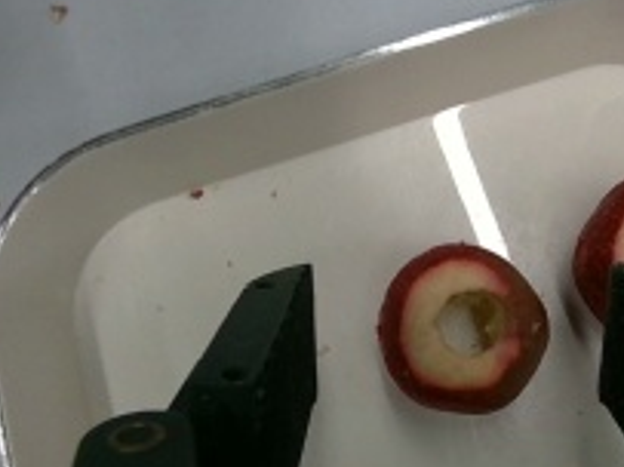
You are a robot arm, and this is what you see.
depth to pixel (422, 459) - 11.9 centimeters.
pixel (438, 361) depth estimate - 10.5 centimeters.
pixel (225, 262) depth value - 13.5 centimeters.
